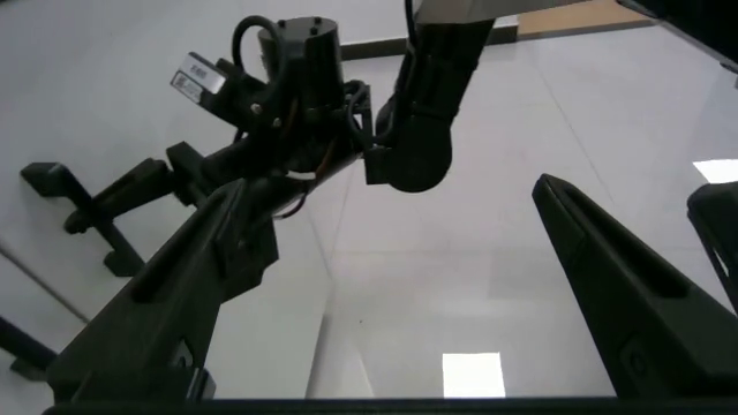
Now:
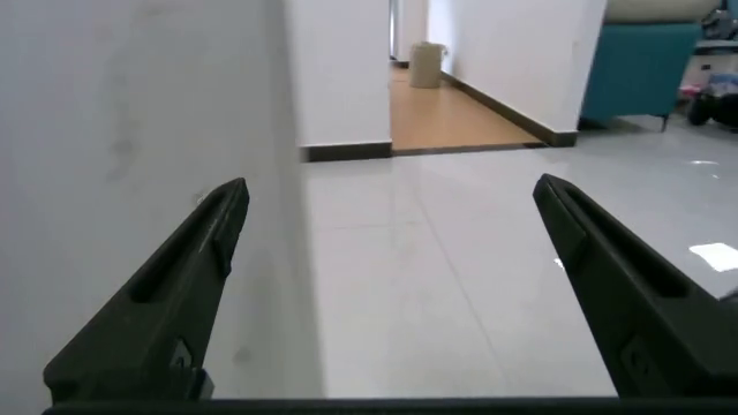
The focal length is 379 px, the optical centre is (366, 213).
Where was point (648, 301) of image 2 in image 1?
on the gripper
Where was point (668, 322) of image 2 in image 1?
on the gripper
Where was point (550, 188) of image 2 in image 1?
on the gripper
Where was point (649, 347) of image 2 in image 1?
on the gripper
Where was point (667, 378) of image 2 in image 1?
on the gripper
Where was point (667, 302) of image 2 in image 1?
on the gripper
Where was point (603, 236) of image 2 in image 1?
on the gripper
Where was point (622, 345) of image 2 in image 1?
on the gripper
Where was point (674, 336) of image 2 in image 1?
on the gripper
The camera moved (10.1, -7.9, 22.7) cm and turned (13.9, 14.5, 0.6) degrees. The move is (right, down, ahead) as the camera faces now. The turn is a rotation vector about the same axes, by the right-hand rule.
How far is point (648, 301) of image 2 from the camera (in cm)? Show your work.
In image 1: it moves with the camera, so can't triangulate
Depth by eye: about 7.8 cm
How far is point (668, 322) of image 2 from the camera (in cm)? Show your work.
In image 1: it moves with the camera, so can't triangulate
Depth by eye: about 7.4 cm
